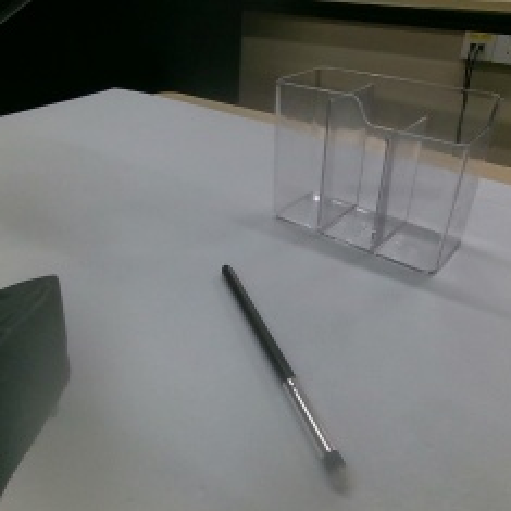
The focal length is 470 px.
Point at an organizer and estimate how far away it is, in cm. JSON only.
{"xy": [381, 135], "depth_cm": 27.4}
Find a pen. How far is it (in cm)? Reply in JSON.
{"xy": [331, 457], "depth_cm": 18.6}
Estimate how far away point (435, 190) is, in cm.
26.7
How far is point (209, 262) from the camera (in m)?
0.31
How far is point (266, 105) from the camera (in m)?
1.77
